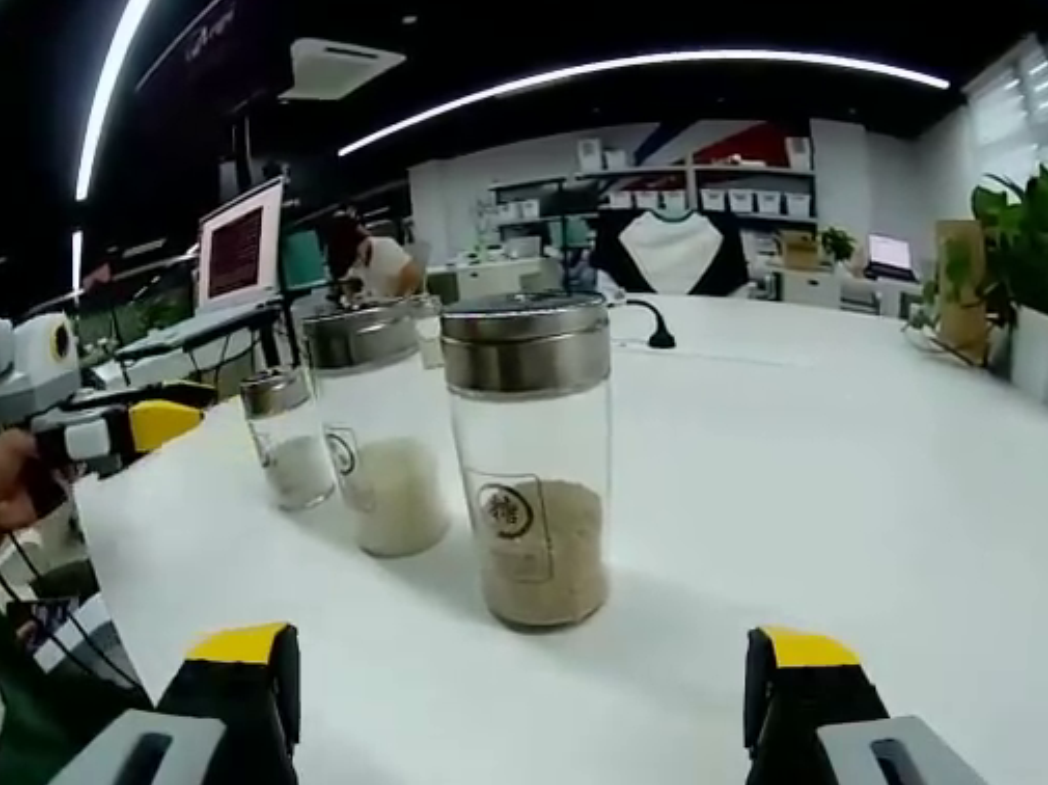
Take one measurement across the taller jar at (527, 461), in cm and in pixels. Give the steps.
True size ≈ 4.9 cm
Endpoints: (459, 461), (609, 461)
Size in pixels = 609 − 459 = 150 px
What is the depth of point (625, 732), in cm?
11.5
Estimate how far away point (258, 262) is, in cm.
67.1
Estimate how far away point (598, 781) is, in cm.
10.0
